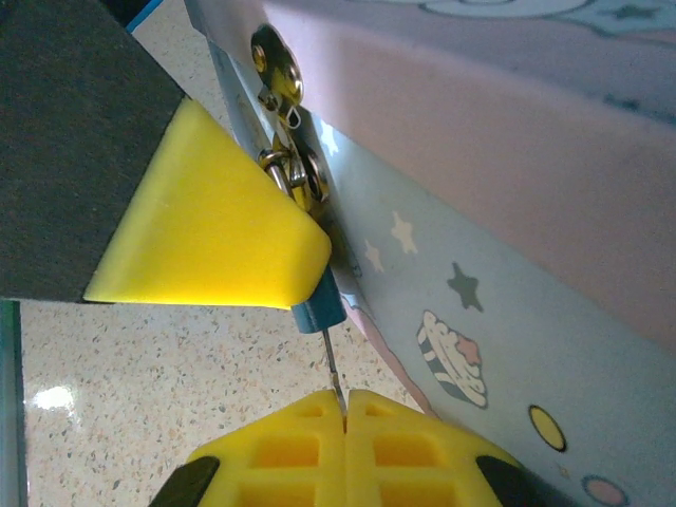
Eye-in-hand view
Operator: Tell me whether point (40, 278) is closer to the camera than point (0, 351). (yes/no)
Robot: yes
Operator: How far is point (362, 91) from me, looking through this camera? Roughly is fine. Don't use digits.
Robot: fifty-six millimetres
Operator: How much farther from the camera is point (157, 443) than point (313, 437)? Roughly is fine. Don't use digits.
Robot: one hundred thirty-eight millimetres
